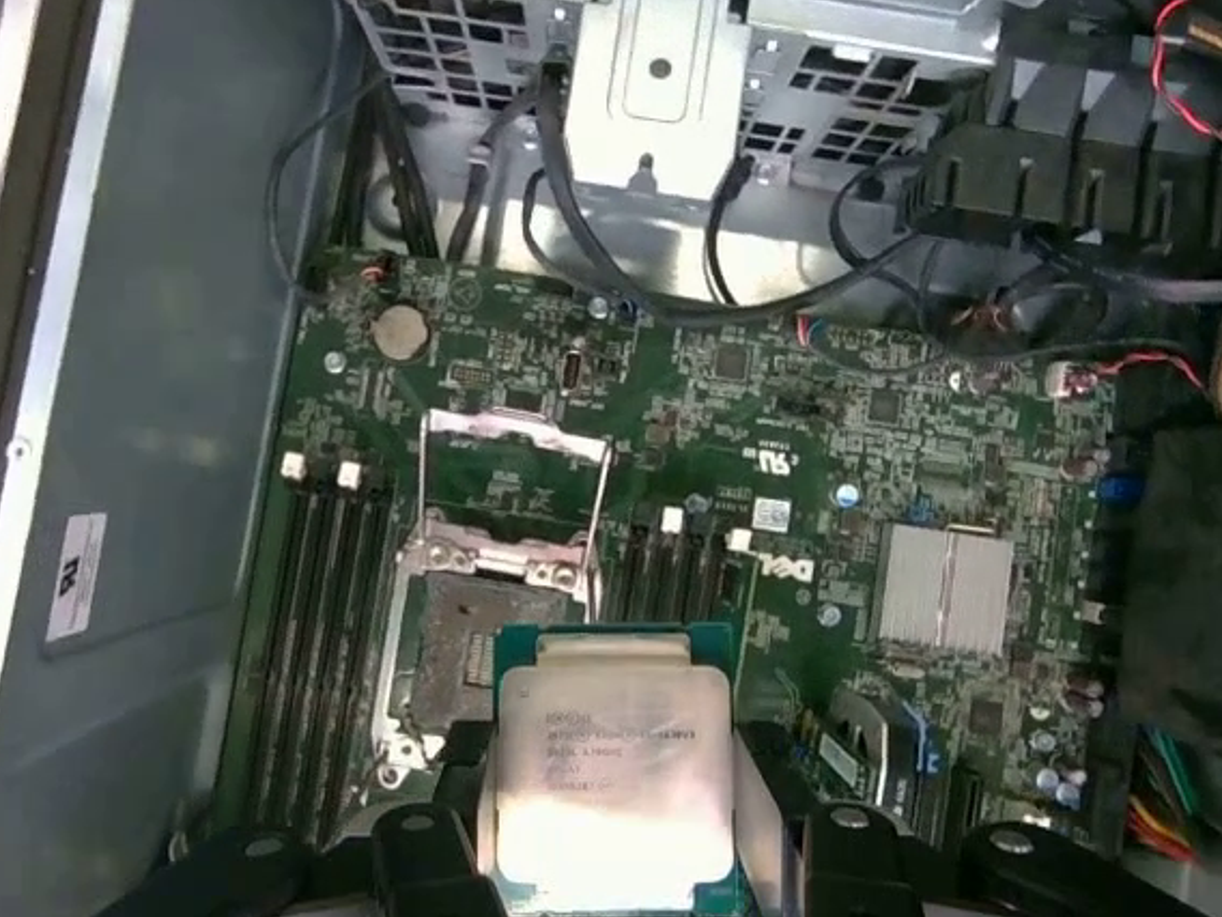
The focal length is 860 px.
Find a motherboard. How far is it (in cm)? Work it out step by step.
Location: (508, 450)
Endpoints: (258, 534), (1090, 661)
Apparent span = sqrt((1090 - 258)**2 + (661 - 534)**2) = 842 px
Physical span ~ 30.7 cm
Distance from the camera = focal length * physical span / apparent span = 860 * 30.7 / 842 = 31.4 cm
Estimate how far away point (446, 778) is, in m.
0.129
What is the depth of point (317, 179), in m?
0.320
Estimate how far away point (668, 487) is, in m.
0.314
